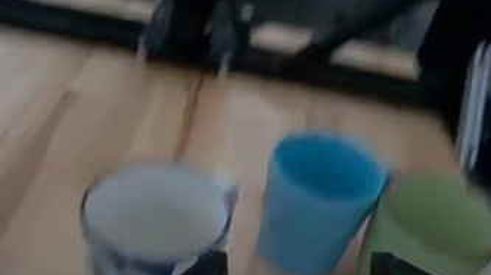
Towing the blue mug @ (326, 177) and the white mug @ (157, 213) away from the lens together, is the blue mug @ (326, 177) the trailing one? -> No
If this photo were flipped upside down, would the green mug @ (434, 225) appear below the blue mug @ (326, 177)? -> No
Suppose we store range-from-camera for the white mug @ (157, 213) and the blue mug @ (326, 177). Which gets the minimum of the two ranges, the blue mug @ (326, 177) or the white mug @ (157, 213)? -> The white mug
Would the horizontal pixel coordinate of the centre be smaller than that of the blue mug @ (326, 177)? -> Yes
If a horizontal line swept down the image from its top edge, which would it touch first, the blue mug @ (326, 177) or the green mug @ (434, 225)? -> The blue mug
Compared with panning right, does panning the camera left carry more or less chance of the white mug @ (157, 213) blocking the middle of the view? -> More
